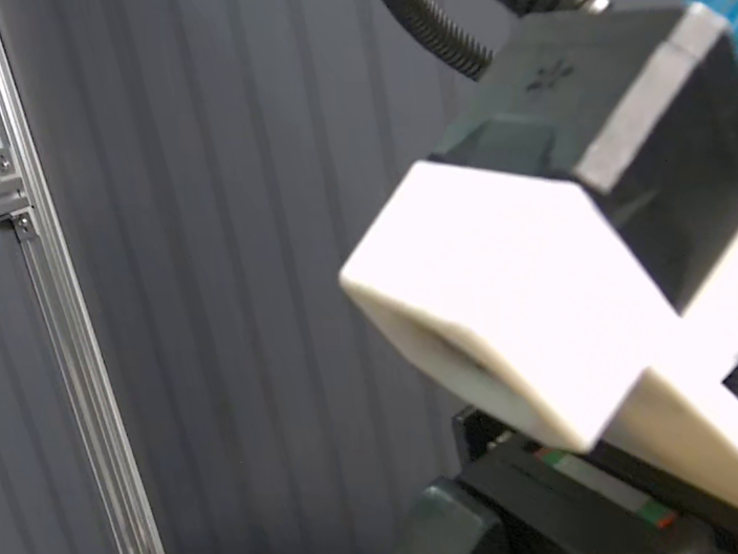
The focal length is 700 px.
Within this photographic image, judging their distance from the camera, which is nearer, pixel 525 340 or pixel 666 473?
pixel 525 340

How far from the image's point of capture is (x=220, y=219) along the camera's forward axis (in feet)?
2.29

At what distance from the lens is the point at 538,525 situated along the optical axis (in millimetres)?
142

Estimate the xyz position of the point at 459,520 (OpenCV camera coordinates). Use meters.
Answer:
(0.018, 0.048, 0.149)

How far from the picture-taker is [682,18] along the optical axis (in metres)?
0.09

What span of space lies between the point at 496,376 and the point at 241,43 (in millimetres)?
612

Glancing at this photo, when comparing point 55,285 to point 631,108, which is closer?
point 631,108

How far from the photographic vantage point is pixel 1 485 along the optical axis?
65.8 centimetres

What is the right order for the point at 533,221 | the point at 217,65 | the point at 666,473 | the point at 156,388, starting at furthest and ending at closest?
the point at 156,388
the point at 217,65
the point at 666,473
the point at 533,221

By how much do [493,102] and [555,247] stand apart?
0.03 metres

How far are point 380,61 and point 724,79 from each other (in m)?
0.55

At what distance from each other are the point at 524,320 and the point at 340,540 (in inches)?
28.96

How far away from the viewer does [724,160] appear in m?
0.09

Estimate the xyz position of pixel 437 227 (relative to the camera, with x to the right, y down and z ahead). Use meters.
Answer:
(0.008, -0.005, 0.093)

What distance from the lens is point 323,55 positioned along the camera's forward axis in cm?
63.4

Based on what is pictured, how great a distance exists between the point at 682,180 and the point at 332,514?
721 mm

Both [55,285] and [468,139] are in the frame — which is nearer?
[468,139]

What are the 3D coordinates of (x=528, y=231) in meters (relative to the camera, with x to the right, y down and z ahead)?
(0.016, -0.004, 0.082)

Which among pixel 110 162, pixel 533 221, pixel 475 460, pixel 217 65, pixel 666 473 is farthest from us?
pixel 110 162

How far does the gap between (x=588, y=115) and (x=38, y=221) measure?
75.3 cm

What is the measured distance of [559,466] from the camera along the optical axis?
154 mm

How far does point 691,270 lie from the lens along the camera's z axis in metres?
0.09

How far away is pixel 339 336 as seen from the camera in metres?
0.70
